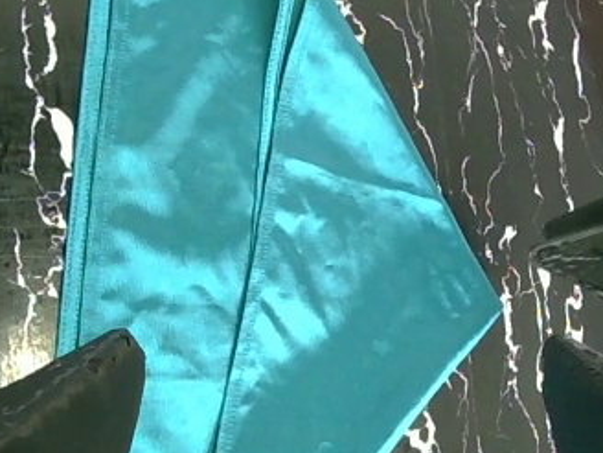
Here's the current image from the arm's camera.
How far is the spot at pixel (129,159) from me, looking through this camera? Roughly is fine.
Roughly 35 cm.

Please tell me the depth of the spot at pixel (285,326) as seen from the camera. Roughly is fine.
Roughly 39 cm.

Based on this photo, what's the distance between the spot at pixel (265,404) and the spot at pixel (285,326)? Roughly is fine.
Roughly 4 cm.

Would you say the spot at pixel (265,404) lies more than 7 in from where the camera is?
Yes.

